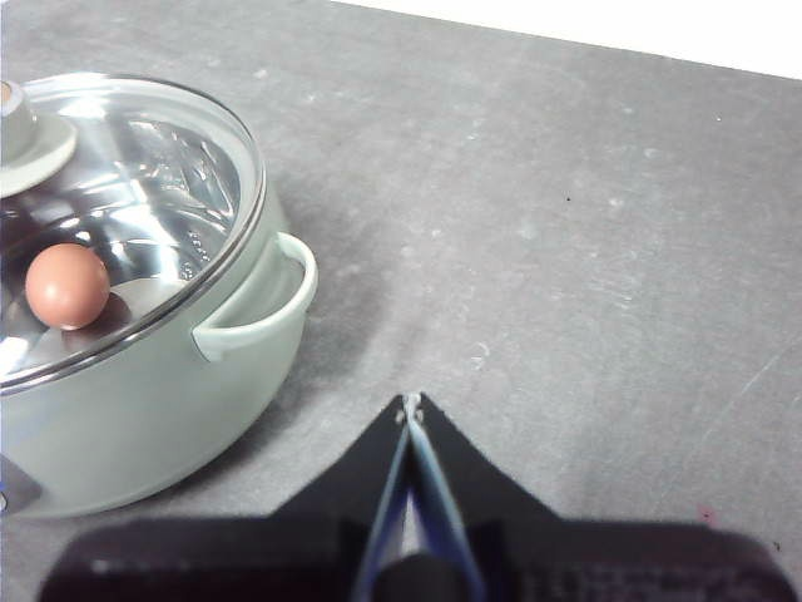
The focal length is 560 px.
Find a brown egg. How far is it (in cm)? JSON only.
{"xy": [67, 286], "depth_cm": 31.6}
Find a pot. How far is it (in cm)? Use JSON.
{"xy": [152, 378], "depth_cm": 25.2}
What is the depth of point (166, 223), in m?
0.402
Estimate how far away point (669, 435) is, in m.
0.346
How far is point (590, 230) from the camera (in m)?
0.464
